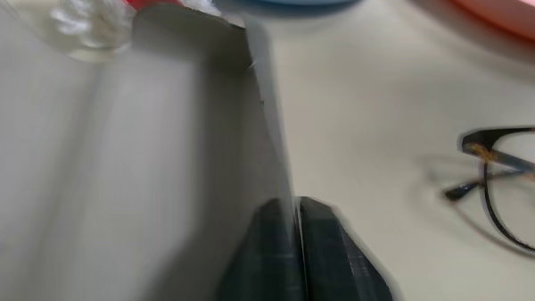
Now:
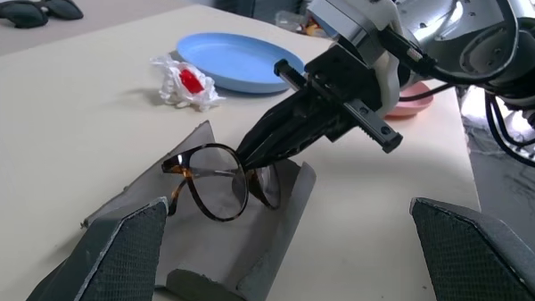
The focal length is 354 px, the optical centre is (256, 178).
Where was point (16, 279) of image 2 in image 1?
out of view
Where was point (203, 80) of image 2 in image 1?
out of view
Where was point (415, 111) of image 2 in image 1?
out of view
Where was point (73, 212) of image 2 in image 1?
out of view
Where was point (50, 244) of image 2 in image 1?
out of view
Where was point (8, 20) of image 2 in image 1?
out of view
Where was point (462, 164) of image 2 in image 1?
out of view
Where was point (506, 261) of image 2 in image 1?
on the gripper
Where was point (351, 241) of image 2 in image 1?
out of view
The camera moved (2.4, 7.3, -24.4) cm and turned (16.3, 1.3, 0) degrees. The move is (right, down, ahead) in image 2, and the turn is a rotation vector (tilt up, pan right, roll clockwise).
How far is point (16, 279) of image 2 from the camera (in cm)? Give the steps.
In image 1: out of view, so can't triangulate
Estimated depth ≈ 20.7 cm
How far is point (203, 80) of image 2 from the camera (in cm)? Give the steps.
In image 1: out of view, so can't triangulate
Estimated depth ≈ 41.5 cm
